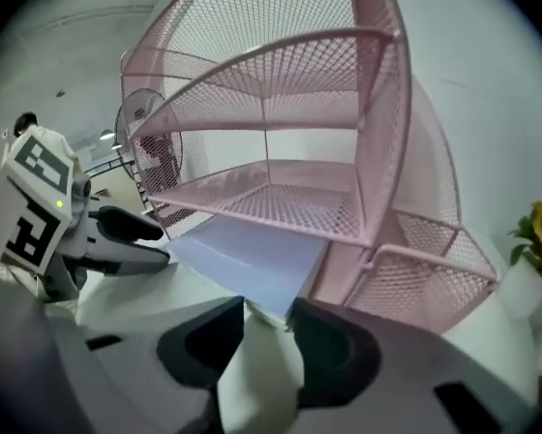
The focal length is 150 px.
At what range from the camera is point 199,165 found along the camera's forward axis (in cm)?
100.8

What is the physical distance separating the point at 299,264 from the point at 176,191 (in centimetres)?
17.0

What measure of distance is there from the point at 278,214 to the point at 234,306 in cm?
6.2

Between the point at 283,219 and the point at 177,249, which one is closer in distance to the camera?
the point at 283,219

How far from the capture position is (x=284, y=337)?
88 millimetres

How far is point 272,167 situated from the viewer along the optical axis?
0.379 metres

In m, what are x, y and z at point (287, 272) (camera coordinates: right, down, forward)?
(0.015, 0.049, 0.123)

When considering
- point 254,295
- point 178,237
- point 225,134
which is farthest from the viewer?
point 225,134

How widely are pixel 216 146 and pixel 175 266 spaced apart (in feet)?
2.617

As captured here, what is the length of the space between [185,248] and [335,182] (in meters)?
0.315

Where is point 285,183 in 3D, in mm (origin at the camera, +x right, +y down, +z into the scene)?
(37, -90, 386)

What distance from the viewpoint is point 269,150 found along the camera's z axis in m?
0.537

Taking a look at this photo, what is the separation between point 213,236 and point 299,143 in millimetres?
401

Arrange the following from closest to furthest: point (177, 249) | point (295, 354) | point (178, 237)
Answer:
point (295, 354) → point (177, 249) → point (178, 237)

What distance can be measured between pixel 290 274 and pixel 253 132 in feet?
1.956

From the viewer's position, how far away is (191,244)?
177 mm

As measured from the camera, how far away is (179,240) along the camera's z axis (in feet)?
0.615

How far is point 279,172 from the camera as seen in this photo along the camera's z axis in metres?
0.380

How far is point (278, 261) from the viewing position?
0.135 metres

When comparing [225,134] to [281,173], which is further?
[225,134]

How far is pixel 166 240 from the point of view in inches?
8.14

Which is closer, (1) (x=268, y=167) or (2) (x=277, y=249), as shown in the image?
(2) (x=277, y=249)

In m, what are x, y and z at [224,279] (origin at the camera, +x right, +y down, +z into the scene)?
(-0.043, 0.057, 0.123)
